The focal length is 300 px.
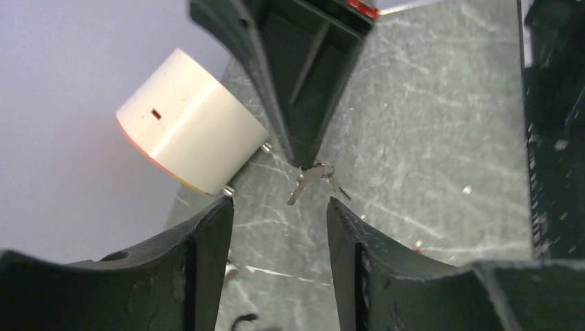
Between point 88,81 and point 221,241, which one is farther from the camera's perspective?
point 88,81

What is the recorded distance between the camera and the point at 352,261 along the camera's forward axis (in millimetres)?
87

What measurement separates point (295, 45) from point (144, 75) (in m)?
0.633

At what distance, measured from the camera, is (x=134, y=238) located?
66.6 cm

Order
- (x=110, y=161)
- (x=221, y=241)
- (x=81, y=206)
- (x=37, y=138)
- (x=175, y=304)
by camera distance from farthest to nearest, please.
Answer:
(x=110, y=161) → (x=81, y=206) → (x=37, y=138) → (x=221, y=241) → (x=175, y=304)

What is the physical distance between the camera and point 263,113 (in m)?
0.724

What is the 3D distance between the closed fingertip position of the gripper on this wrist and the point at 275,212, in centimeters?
44.1

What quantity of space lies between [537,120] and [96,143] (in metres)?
0.773

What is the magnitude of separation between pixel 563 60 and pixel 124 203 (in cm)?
79.9

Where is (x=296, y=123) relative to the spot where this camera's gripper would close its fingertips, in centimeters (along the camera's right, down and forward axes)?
(0.9, -4.2, 1.6)

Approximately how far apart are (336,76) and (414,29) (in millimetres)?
551

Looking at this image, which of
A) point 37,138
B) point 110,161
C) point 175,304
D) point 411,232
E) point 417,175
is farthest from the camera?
point 110,161

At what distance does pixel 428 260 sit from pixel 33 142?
656mm

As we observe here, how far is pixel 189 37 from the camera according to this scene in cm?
78.6

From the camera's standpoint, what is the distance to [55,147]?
54.0cm

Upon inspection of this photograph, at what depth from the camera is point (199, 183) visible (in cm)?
53.6

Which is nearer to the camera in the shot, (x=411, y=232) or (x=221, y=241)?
(x=221, y=241)

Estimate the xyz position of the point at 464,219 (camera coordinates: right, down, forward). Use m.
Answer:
(0.248, 0.075, 0.424)

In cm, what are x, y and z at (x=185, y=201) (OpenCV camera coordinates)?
(-25.9, 8.4, 72.3)

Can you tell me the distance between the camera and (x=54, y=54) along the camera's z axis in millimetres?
537

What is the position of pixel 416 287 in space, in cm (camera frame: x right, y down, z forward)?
(1.9, 1.8, 4.5)

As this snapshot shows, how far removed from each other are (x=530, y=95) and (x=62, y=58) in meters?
0.800

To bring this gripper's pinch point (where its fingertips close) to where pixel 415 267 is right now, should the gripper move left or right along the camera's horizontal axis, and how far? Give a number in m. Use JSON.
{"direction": "right", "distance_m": 0.034}

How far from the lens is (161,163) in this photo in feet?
1.587

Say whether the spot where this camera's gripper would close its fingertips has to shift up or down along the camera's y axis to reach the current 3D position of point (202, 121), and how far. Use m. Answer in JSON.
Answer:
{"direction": "up", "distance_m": 0.094}

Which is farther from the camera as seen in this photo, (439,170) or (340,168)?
(340,168)

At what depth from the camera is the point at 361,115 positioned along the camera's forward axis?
1.925 ft
